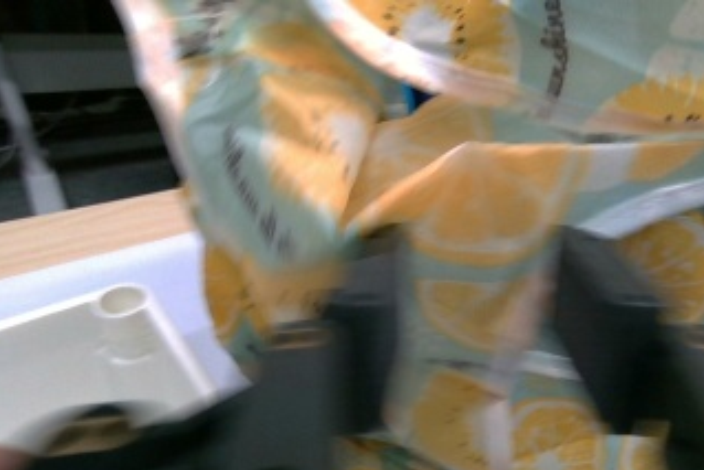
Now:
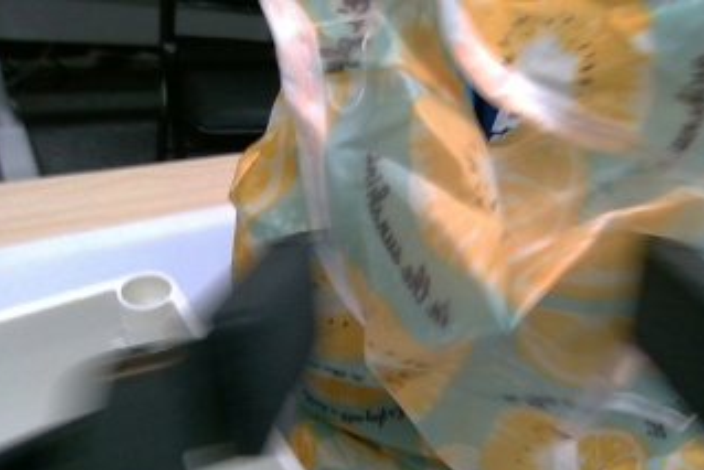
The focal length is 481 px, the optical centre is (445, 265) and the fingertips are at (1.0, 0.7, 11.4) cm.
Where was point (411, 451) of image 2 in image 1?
[391, 443]
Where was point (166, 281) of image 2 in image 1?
[141, 290]
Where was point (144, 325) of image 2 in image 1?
[127, 333]
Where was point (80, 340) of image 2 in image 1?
[64, 350]
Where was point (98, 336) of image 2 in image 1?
[81, 345]
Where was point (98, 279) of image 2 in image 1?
[81, 294]
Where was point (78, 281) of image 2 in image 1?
[66, 298]
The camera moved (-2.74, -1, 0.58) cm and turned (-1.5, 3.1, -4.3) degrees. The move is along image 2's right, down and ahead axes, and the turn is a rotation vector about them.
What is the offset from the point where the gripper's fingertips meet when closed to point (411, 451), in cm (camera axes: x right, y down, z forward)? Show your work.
Same point in image 1: (391, 443)
Lens distortion: small
Corrected for the turn = (391, 443) rotated by (1.5, -3.1, 4.3) degrees = (352, 425)
Parallax in x = 352 − 411 = -59 px
Pixels from centre = 352 − 445 = -93 px
Depth = (focal length × move right − pixels from centre × move ahead) ÷ parallax = (481 × (-2.74) − (-93) × 0.58) ÷ (-59) = (-1317.94 − (-53.94)) ÷ (-59) = -1264 ÷ (-59) = 21.4 cm
Right of the camera = (x − centre x) × depth ÷ focal length = (411 − 445) × 21.4 ÷ 481 = -1.5 cm
Down from the camera = (y − centre y) × depth ÷ focal length = (451 − 265) × 21.4 ÷ 481 = 8.3 cm
Offset = (right, down, depth) − fingertips = (-1.5, 8.3, 21.4) − (1.0, 0.7, 11.4) = (-2.5, 7.6, 10.0) cm
Is that point where the fingertips would close? no
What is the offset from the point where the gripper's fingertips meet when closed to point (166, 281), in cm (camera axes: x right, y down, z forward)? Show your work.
Same point in image 1: (141, 290)
Lens distortion: small
Corrected for the turn = (141, 290) rotated by (1.5, -3.1, 4.3) degrees = (103, 253)
Parallax in x = 103 − 166 = -63 px
Pixels from centre = 103 − 445 = -342 px
Depth = (focal length × move right − pixels from centre × move ahead) ÷ parallax = (481 × (-2.74) − (-342) × 0.58) ÷ (-63) = (-1317.94 − (-198.36)) ÷ (-63) = -1119.58 ÷ (-63) = 17.8 cm
Right of the camera = (x − centre x) × depth ÷ focal length = (166 − 445) × 17.8 ÷ 481 = -10.3 cm
Down from the camera = (y − centre y) × depth ÷ focal length = (281 − 265) × 17.8 ÷ 481 = 0.6 cm
Offset = (right, down, depth) − fingertips = (-10.3, 0.6, 17.8) − (1.0, 0.7, 11.4) = (-11.3, -0.1, 6.4) cm
Is that point where the fingertips would close? no
